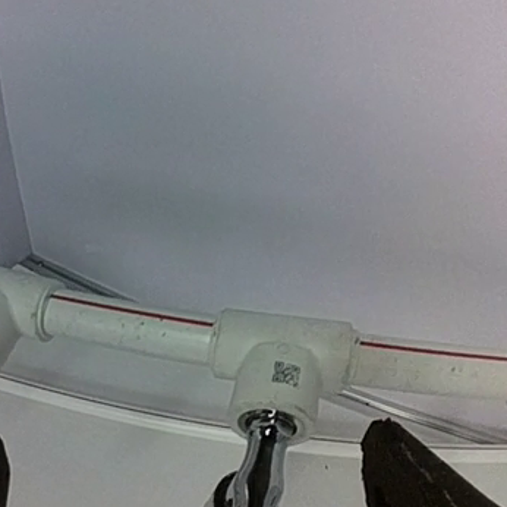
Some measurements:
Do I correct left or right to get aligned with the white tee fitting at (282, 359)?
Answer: right
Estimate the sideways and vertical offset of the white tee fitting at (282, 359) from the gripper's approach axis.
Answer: 4.1 cm right, 6.4 cm down
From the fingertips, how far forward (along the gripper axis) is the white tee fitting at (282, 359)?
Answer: 9.3 cm
